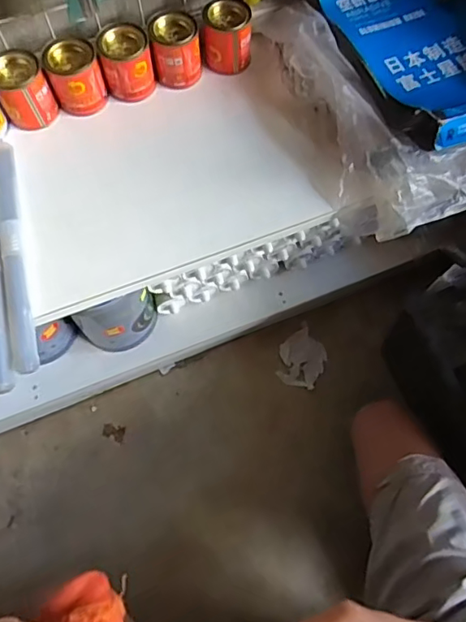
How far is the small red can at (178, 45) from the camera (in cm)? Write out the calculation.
Edges: (169, 10), (184, 89)
True size ≈ 9.2 cm
Size in pixels = √((184 - 169)² + (89 - 10)²) = 80 px
Focal length ≈ 530 px
Depth = focal length × true size / size in pixels = 530 × 9.2 / 80 = 61.0 cm
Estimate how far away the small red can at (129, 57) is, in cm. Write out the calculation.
Edges: (117, 23), (134, 102)
True size ≈ 9.1 cm
Size in pixels = √((134 - 117)² + (102 - 23)²) = 81 px
Depth = focal length × true size / size in pixels = 530 × 9.1 / 81 = 59.5 cm
